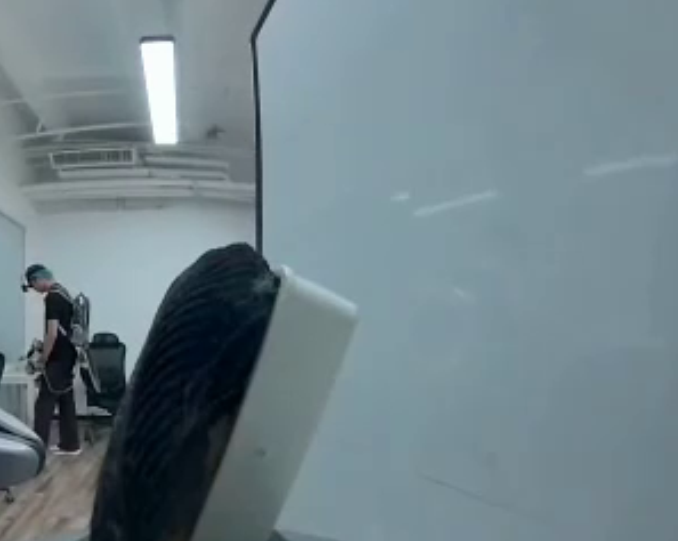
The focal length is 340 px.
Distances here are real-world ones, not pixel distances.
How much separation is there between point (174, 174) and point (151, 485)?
3848mm

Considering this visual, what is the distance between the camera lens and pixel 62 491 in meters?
1.418

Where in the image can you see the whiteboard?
[578, 208]

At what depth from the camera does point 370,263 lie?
1.127 ft

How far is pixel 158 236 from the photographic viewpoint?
359.6cm

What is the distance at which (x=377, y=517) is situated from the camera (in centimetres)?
26.8

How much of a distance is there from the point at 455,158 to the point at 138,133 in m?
3.740

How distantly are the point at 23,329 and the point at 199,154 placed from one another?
2.772 meters

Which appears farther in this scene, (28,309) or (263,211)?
(28,309)

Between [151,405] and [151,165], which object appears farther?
[151,165]

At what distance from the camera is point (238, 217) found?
401.0 centimetres

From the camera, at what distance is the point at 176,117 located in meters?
2.484

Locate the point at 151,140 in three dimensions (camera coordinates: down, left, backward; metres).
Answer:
(-1.440, 1.766, -3.225)

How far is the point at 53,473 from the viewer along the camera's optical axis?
1601 mm

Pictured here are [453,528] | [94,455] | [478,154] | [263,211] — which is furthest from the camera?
[94,455]

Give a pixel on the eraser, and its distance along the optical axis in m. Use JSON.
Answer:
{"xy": [268, 446], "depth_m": 0.072}

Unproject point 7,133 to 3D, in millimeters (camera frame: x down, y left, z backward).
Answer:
(-1672, 3034, -2433)

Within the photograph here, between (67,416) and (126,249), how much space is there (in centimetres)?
203.9

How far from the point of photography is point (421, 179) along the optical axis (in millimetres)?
301
